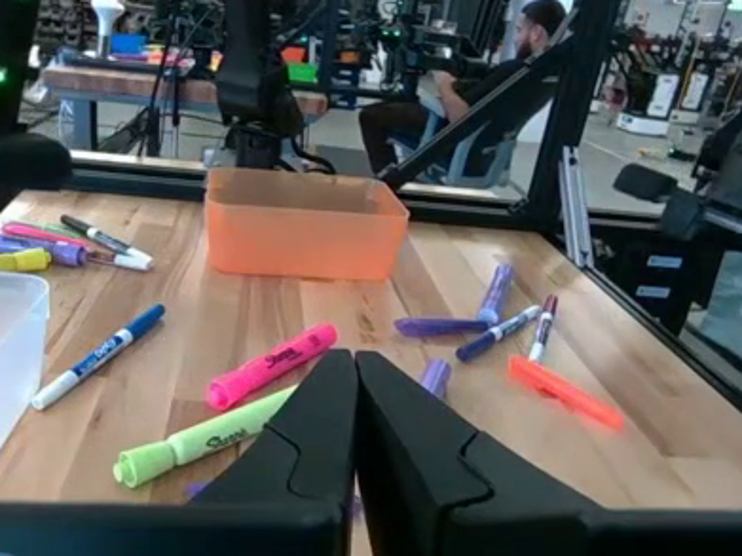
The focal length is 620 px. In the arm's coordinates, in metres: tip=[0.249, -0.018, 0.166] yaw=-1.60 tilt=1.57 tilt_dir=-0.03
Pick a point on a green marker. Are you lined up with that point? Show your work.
Green marker: at (156, 458)
Spot straight below the gripper: below the picture
Error right in the picture ~ -0.072 m
Error up in the picture ~ 0.169 m
Picture right, in the arm's axes = (cos(yaw), sin(yaw)) = (cos(-1.60), sin(-1.60)) = (-0.029, -1.000)
Picture up, in the arm's axes = (-sin(yaw), cos(yaw)) = (1.000, -0.029)
Move = error right * picture right + error up * picture up = -0.072 * (-0.029, -1.000) + 0.169 * (1.000, -0.029) = (0.171, 0.067) m
Target = tip + move = (0.249, -0.018) + (0.171, 0.067) = (0.420, 0.049) m
Distance to move = sqrt(0.171**2 + 0.067**2) = 0.184 m
Lined up (within 0.02 m)? 0.184 >= 0.02, so no
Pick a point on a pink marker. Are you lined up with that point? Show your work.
Pink marker: at (236, 384)
Spot straight below the gripper: below the picture
Error right in the picture ~ -0.039 m
Error up in the picture ~ 0.238 m
Picture right, in the arm's axes = (cos(yaw), sin(yaw)) = (cos(-1.60), sin(-1.60)) = (-0.029, -1.000)
Picture up, in the arm's axes = (-sin(yaw), cos(yaw)) = (1.000, -0.029)
Move = error right * picture right + error up * picture up = -0.039 * (-0.029, -1.000) + 0.238 * (1.000, -0.029) = (0.239, 0.032) m
Target = tip + move = (0.249, -0.018) + (0.239, 0.032) = (0.488, 0.014) m
Distance to move = sqrt(0.239**2 + 0.032**2) = 0.241 m
Lined up (within 0.02 m)? 0.241 >= 0.02, so no
